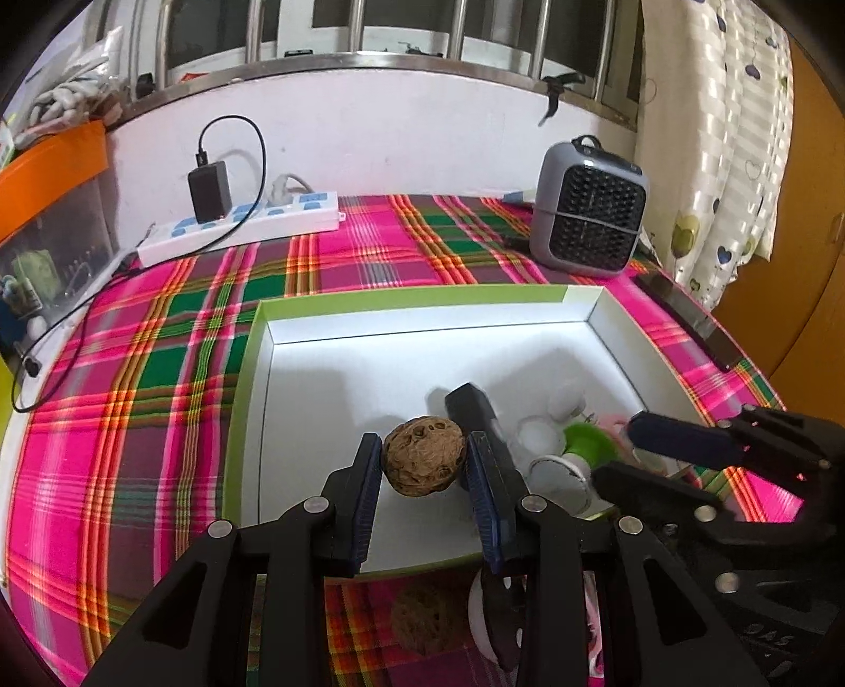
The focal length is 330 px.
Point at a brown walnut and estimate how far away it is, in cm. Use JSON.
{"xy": [423, 460], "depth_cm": 10.4}
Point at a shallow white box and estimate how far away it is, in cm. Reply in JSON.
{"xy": [423, 312], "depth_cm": 20.3}
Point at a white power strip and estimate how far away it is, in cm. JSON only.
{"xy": [254, 224], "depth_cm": 29.6}
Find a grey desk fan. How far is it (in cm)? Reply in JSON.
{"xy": [589, 209], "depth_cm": 25.2}
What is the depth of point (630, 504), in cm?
9.2
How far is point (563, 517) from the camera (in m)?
0.070
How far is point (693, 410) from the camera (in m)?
0.144
